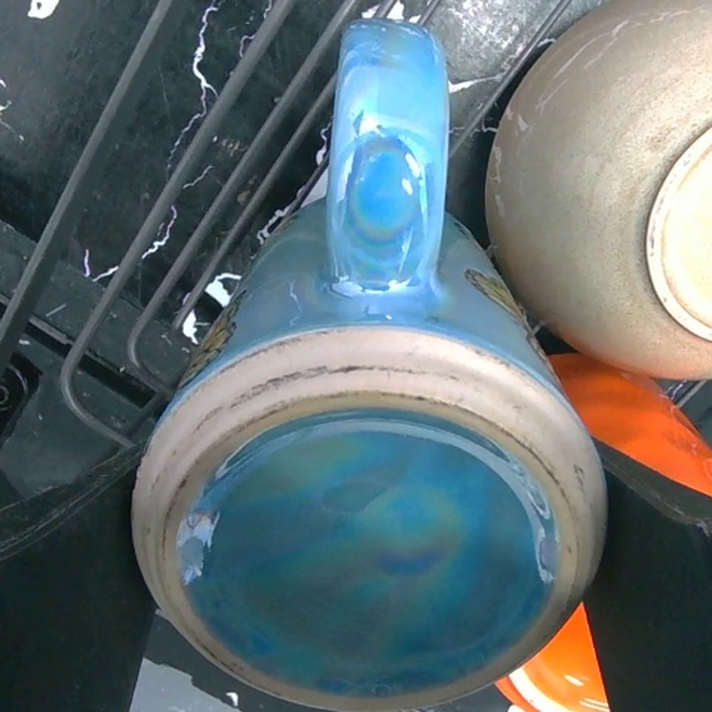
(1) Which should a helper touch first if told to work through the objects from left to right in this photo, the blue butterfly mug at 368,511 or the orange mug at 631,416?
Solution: The blue butterfly mug.
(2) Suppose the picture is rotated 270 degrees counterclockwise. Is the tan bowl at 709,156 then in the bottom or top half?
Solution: Bottom.
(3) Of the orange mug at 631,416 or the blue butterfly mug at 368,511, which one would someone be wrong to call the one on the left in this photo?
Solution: The orange mug.
